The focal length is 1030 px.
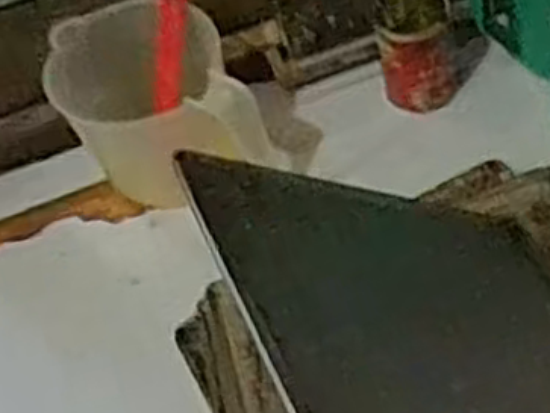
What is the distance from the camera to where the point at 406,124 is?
0.97m

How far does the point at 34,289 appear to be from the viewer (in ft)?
3.02

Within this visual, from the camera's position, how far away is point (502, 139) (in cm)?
93.4

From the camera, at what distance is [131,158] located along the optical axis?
932mm

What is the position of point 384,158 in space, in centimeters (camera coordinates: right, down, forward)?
(10.1, -4.5, 94.7)

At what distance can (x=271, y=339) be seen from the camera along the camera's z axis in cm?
56.4

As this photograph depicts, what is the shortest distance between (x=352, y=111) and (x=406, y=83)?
69 millimetres

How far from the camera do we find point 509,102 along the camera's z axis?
3.143ft

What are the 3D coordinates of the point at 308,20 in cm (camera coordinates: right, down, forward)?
(3.3, -17.9, 99.4)

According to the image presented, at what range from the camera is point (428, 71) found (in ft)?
3.07

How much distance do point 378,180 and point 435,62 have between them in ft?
0.40

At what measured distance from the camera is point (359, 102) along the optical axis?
3.257 feet

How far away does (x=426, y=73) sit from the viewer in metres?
0.94

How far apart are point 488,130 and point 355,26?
0.540 ft

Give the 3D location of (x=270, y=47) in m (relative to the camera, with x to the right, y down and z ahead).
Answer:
(-0.003, -0.153, 1.003)
